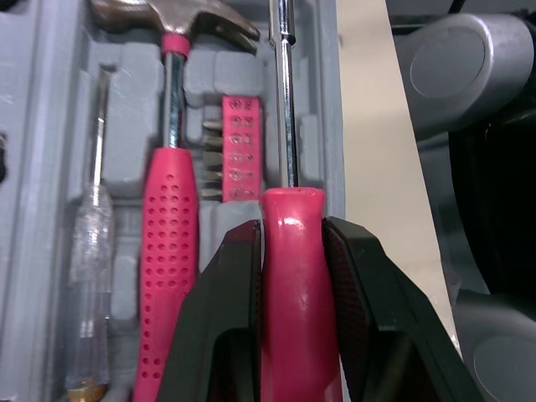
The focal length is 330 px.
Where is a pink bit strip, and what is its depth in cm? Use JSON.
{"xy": [239, 146], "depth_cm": 13.6}
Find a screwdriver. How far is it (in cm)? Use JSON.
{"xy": [289, 277], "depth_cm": 8.3}
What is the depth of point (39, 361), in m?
0.12
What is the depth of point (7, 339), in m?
0.12
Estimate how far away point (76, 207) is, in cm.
13.0
